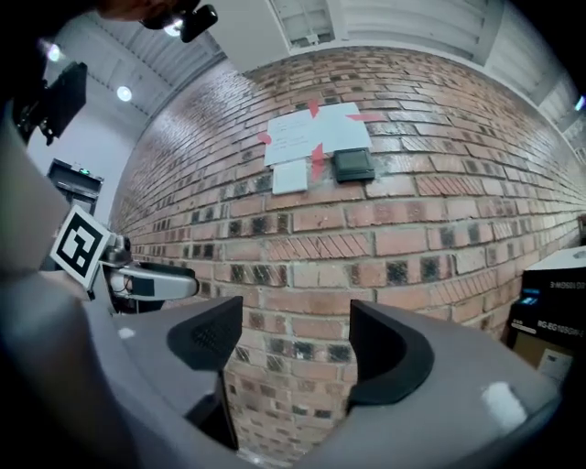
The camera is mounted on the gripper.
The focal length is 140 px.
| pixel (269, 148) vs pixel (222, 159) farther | pixel (222, 159) |
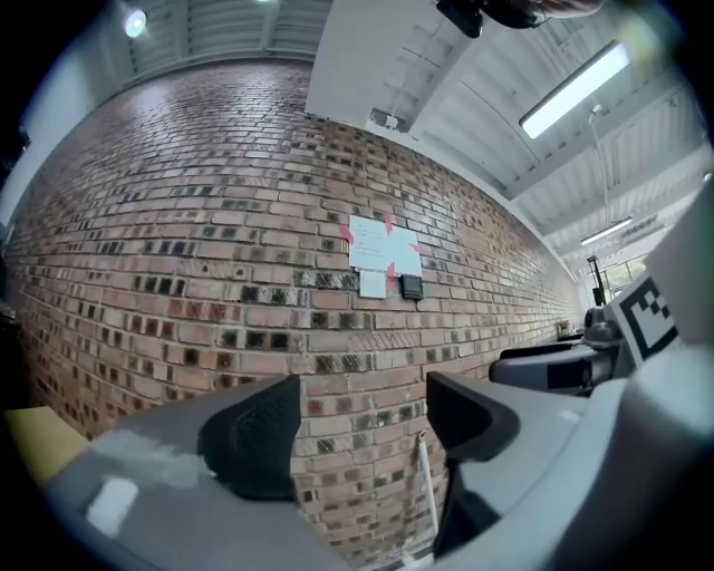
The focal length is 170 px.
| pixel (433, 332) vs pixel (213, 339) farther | pixel (433, 332) |
